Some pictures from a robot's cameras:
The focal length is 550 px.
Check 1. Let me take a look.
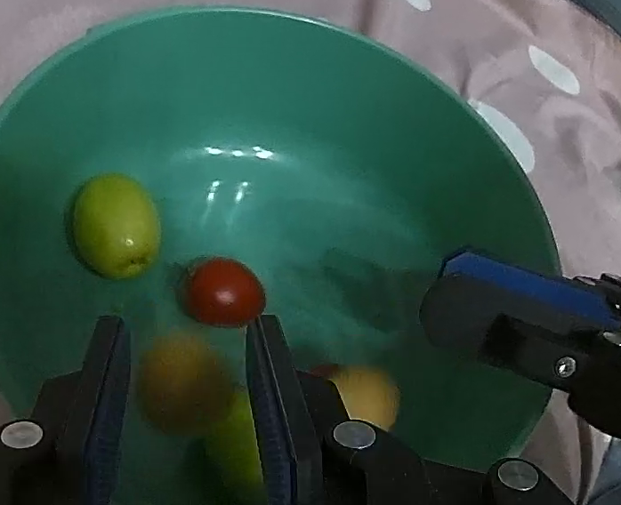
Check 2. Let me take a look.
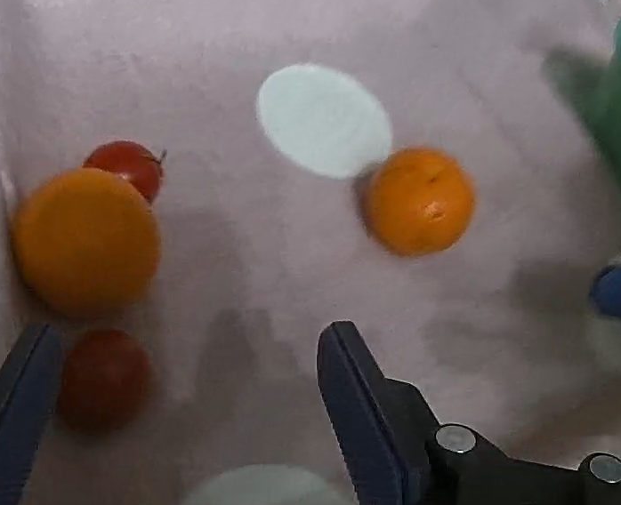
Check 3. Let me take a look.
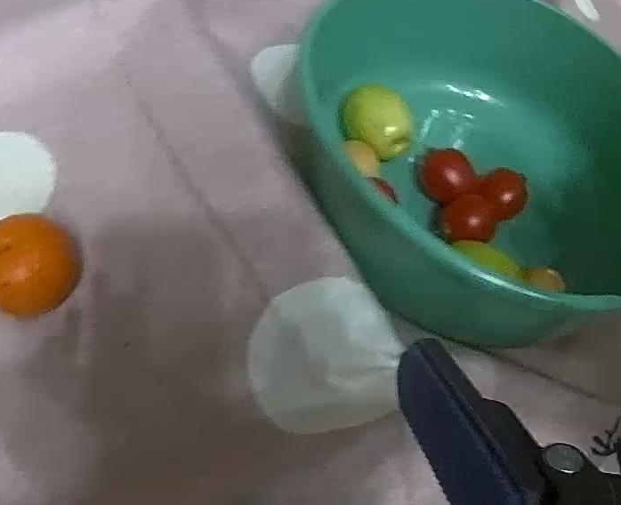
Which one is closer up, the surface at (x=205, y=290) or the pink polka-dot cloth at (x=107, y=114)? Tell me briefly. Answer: The surface at (x=205, y=290) is closest.
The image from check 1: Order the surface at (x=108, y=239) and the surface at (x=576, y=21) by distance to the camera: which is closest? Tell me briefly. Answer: The surface at (x=108, y=239).
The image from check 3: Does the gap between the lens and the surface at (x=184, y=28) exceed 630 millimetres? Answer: No
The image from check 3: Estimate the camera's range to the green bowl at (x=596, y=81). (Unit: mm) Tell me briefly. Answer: I'd estimate 282 millimetres.
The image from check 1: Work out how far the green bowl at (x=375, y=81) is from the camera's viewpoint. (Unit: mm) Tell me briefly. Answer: Roughly 236 millimetres.
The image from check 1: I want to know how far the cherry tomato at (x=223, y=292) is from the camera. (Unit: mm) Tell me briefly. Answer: Maybe 208 millimetres.
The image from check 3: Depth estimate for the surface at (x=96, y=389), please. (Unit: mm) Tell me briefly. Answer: 205 millimetres, roughly.
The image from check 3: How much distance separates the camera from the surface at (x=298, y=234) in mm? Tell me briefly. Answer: It's 226 millimetres away.
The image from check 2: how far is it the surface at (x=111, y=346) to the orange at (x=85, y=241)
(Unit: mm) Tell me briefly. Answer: Around 31 millimetres, point to point.
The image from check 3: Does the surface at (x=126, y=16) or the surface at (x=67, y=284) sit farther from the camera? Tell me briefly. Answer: The surface at (x=126, y=16) is the farther one.
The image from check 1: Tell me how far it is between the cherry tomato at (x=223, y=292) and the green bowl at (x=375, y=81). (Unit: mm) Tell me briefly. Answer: Around 114 millimetres, point to point.
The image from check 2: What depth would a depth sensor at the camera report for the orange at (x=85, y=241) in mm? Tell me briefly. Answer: The depth is 140 millimetres.
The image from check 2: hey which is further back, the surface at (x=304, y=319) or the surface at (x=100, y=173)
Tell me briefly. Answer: I'd go with the surface at (x=304, y=319).
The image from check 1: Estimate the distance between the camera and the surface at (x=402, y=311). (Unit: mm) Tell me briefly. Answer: The surface at (x=402, y=311) sits about 252 millimetres away.
